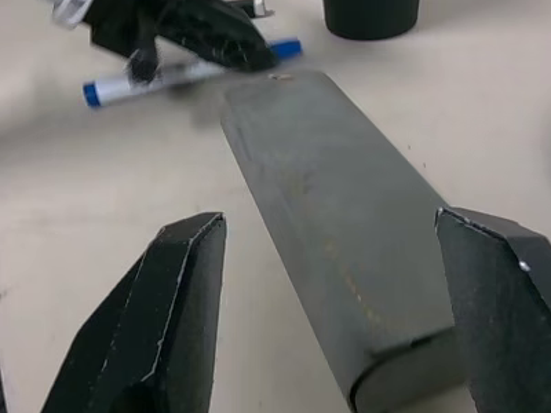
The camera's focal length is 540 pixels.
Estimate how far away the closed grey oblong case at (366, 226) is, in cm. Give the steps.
Actual size ≈ 5.6 cm
Edge pixels: (284, 264), (437, 195)
Size in pixels = √((437 − 284)² + (264 − 195)²) = 168 px
Depth = focal length × actual size ÷ size in pixels = 540 × 5.6 ÷ 168 = 18.0 cm
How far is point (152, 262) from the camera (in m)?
0.076
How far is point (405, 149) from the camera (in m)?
0.248
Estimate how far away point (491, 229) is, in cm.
8.2
